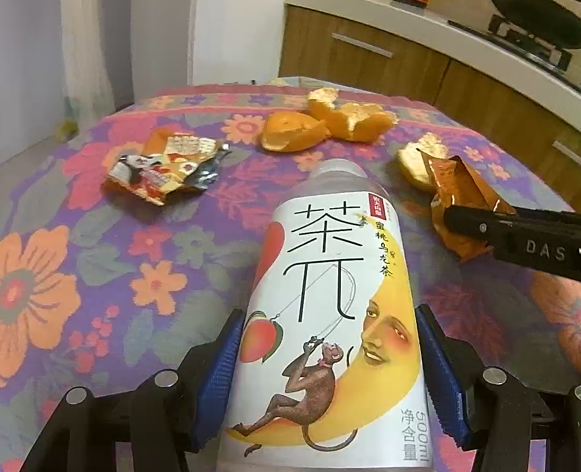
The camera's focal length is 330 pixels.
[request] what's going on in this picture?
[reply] a bottle with an illustrated label sits between dark gripper fingers, with several crumpled wrappers lying on a flowery cloth around it.
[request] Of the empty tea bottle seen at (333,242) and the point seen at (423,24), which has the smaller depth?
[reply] the empty tea bottle
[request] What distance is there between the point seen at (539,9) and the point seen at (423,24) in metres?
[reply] 0.296 metres
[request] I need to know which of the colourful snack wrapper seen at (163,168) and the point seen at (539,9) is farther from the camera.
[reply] the point seen at (539,9)
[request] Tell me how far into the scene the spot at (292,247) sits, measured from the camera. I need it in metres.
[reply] 0.117 metres
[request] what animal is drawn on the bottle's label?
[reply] there's a brown monkey drawn on it.
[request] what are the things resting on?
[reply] a purple floral tablecloth
